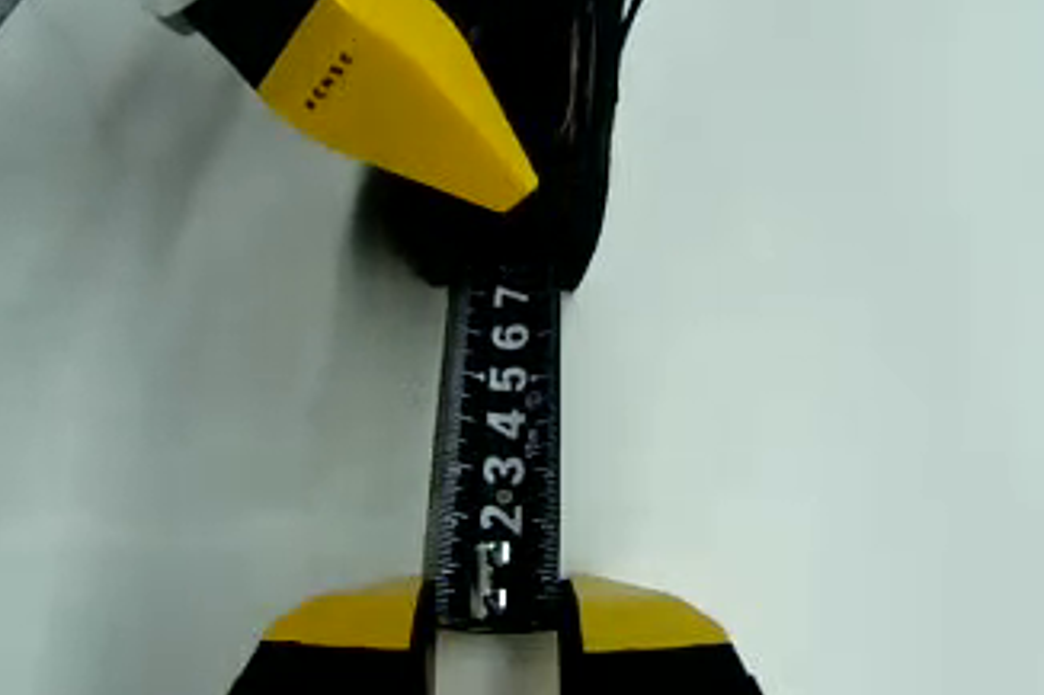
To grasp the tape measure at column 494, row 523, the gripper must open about 2.4 cm.
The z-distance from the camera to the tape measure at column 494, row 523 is 11.6 cm.
